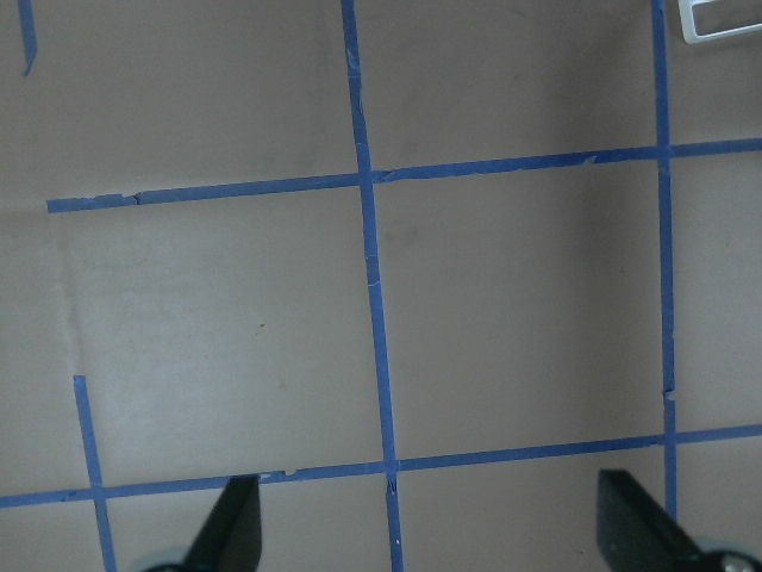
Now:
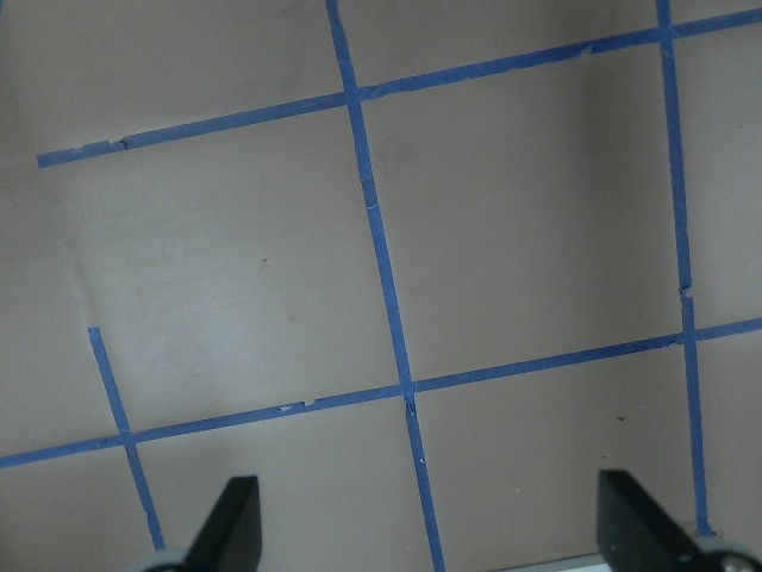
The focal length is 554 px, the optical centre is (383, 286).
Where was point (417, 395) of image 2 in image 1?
[399, 473]
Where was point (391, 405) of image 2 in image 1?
[372, 482]
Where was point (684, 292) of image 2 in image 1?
[666, 395]
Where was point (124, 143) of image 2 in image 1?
[137, 198]
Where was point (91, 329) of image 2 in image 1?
[76, 377]
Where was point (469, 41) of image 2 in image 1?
[481, 139]
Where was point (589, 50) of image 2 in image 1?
[592, 160]
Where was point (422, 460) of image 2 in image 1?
[398, 541]
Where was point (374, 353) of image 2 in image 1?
[360, 428]
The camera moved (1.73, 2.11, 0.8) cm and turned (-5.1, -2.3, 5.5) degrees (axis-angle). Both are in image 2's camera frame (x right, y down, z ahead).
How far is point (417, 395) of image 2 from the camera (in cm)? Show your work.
In image 1: (399, 473)
Lens distortion: small
Without the rotation = (399, 473) rotated by (5.1, 2.3, -5.5) degrees = (436, 417)
Parallax in y = 417 - 395 = 22 px
Pixels from centre = 417 - 286 = 131 px
Depth = (focal length * move down - pixels from centre * move ahead) / parallax = (554 * 2.11 - 131 * 0.8) / 22 = (1168.94 - 104.8) / 22 = 1064.14 / 22 = 48.4 cm
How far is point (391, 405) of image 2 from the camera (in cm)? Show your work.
In image 1: (372, 482)
Lens distortion: small
Without the rotation = (372, 482) rotated by (5.1, 2.3, -5.5) degrees = (410, 427)
Parallax in y = 427 - 405 = 22 px
Pixels from centre = 427 - 286 = 141 px
Depth = (focal length * move down - pixels from centre * move ahead) / parallax = (554 * 2.11 - 141 * 0.8) / 22 = (1168.94 - 112.8) / 22 = 1056.14 / 22 = 48.0 cm
